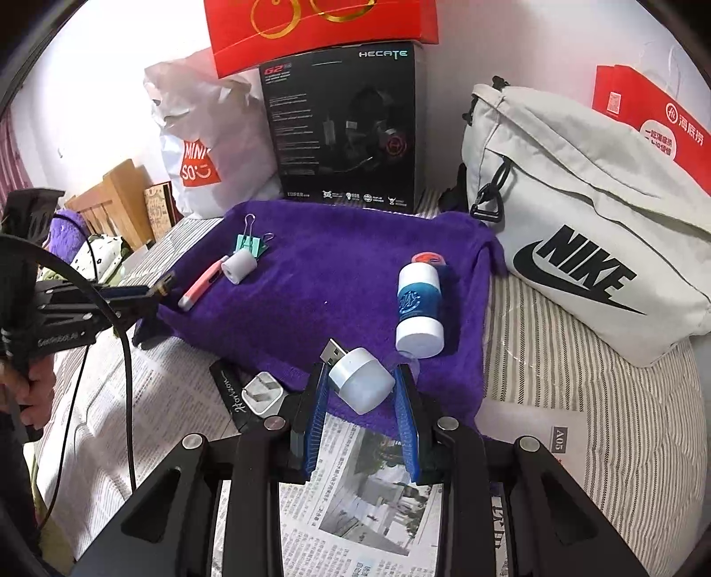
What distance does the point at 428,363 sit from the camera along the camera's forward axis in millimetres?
204

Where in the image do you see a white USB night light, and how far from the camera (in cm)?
[362, 381], 10.9 cm

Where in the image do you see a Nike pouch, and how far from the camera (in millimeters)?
(586, 221), 164 millimeters

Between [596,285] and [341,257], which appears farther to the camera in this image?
[341,257]

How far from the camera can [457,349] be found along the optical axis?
210mm

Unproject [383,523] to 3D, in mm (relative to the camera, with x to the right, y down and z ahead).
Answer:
(14, 140, 131)

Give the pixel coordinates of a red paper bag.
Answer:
(653, 119)

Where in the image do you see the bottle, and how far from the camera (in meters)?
[419, 306], 0.198 meters

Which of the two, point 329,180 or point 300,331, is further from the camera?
point 329,180

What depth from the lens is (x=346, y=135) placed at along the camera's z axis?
30.3cm

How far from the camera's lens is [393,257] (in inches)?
11.43

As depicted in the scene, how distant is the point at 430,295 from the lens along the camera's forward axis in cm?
20.5

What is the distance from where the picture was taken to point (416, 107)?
252 millimetres

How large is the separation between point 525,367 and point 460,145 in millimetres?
326

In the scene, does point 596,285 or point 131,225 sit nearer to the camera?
point 596,285

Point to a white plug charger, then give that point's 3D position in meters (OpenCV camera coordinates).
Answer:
(265, 392), at (-0.066, 0.062, 0.172)

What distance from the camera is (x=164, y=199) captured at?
0.613m

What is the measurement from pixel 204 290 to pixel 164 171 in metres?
0.644

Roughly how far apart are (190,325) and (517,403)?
0.911 ft

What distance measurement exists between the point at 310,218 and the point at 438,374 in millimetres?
239

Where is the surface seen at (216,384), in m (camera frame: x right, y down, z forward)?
(-0.121, 0.069, 0.198)

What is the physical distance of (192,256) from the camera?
289mm
